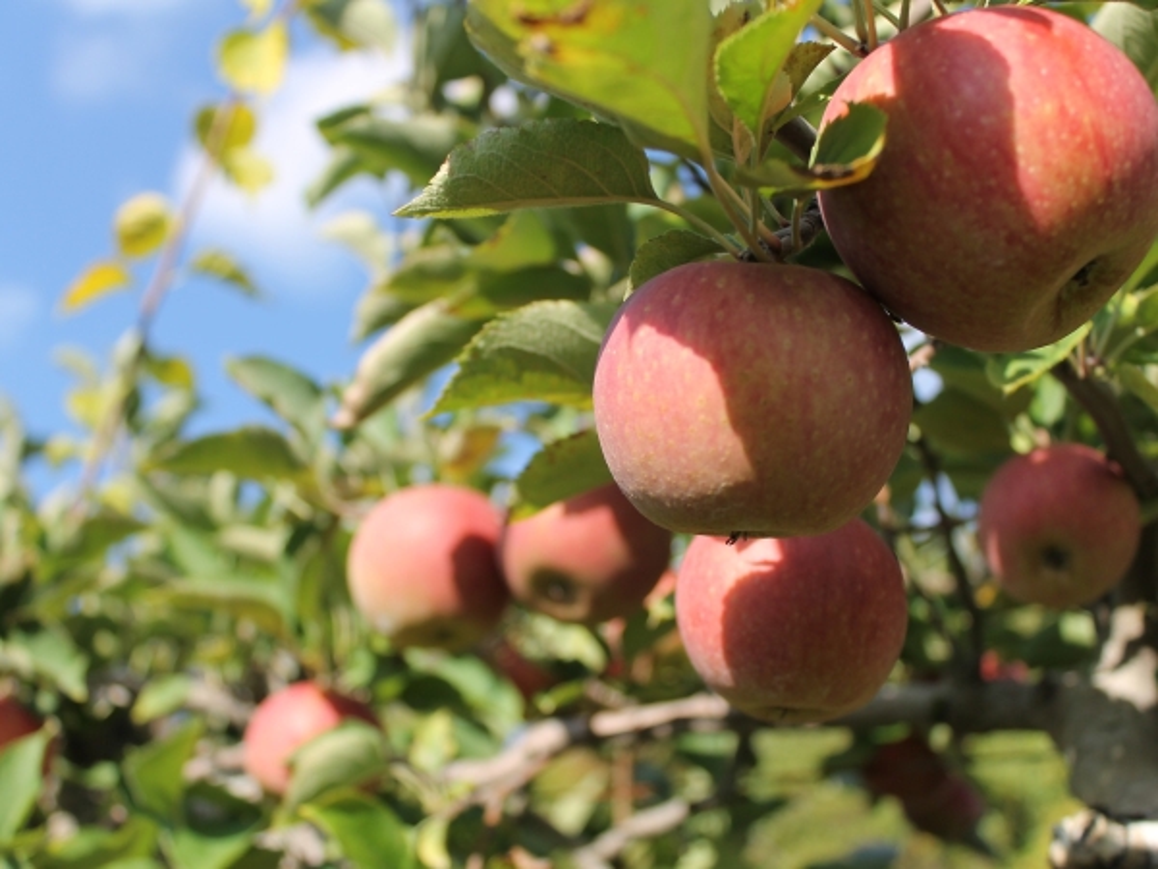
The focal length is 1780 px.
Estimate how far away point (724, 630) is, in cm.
55.1
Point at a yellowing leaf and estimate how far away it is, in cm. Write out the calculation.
Location: (255, 58)
Endpoints: (222, 78), (288, 35)
Size in pixels = √((288 - 222)² + (78 - 35)²) = 79 px
Physical size ≈ 4.3 cm
Distance from the camera = focal length · physical size / size in pixels = 1780 · 4.3 / 79 = 96.9 cm
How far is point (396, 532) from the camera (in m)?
0.832
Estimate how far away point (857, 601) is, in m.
0.548
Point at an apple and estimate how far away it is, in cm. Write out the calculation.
Location: (749, 400)
Endpoints: (595, 392), (911, 404)
Size in pixels = √((911 - 595)² + (404 - 392)²) = 316 px
Physical size ≈ 7.6 cm
Distance from the camera = focal length · physical size / size in pixels = 1780 · 7.6 / 316 = 42.8 cm
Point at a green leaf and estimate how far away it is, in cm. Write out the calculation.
Location: (537, 170)
Endpoints: (396, 211), (645, 157)
Size in pixels = √((645 - 396)² + (211 - 157)²) = 255 px
Physical size ≈ 6.5 cm
Distance from the camera = focal length · physical size / size in pixels = 1780 · 6.5 / 255 = 45.4 cm
